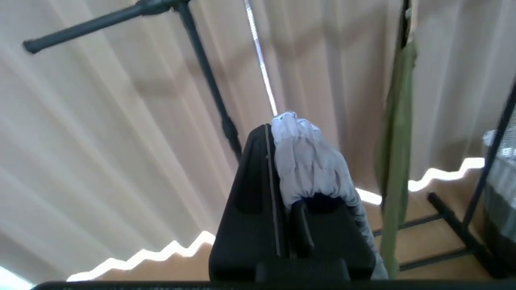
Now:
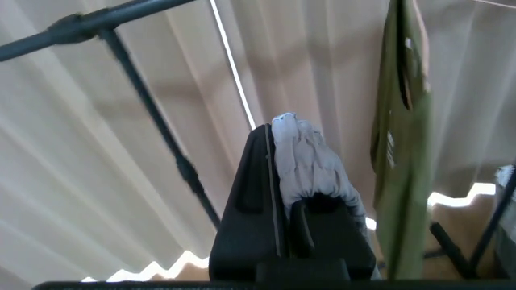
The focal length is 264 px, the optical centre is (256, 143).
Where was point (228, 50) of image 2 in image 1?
[254, 31]
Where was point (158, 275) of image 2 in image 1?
[177, 254]
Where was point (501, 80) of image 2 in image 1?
[485, 59]
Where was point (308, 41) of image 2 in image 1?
[322, 24]
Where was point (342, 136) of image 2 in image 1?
[349, 112]
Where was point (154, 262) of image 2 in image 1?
[174, 241]
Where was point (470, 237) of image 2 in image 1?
[463, 204]
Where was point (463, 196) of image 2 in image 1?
[456, 169]
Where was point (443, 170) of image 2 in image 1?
[437, 144]
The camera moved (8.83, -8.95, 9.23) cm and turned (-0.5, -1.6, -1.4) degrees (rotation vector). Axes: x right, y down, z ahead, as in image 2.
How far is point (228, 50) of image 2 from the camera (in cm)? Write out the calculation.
Same point in image 1: (254, 31)
Lens distortion: small
Corrected for the turn = (254, 31) rotated by (0.5, 1.6, 1.4) degrees = (264, 28)
Shift in x = 264 − 228 = 36 px
Pixels from centre = 264 − 256 = 8 px
Depth = (focal length × move right − pixels from centre × move ahead) ÷ shift = (264 × 8.83 − 8 × 9.23) ÷ 36 = (2331.12 − 73.84) ÷ 36 = 2257.28 ÷ 36 = 62.7 cm
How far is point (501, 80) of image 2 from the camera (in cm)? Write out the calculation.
Same point in image 1: (485, 59)
Lens distortion: small
Corrected for the turn = (485, 59) rotated by (0.5, 1.6, 1.4) degrees = (501, 60)
Shift in y = 60 − 80 = -20 px
Pixels from centre = 60 − 143 = -83 px
Depth = (focal length × move down − pixels from centre × move ahead) ÷ shift = (264 × (-8.95) − (-83) × 9.23) ÷ (-20) = (-2362.8 − (-766.09)) ÷ (-20) = -1596.71 ÷ (-20) = 79.8 cm
